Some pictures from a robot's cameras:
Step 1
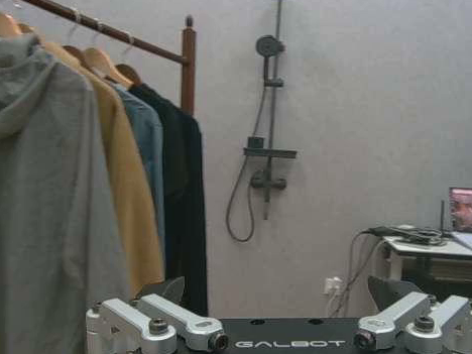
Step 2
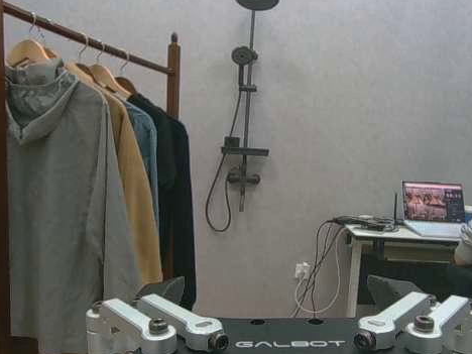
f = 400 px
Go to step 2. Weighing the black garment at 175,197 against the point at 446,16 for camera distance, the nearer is the black garment at 175,197.
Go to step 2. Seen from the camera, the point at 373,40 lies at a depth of 2.36 metres.
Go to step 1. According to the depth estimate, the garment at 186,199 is 1.01 metres from the camera.
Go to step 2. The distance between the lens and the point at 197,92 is 2.43 metres.
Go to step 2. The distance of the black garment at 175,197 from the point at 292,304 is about 1.54 metres.
